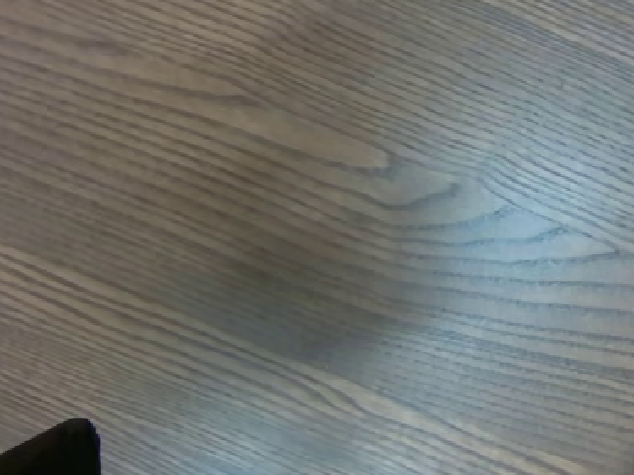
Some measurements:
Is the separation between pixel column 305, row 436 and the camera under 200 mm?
No.
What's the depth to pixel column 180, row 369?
312 mm.
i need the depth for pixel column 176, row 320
310 mm.
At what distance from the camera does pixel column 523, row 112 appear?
279 mm.
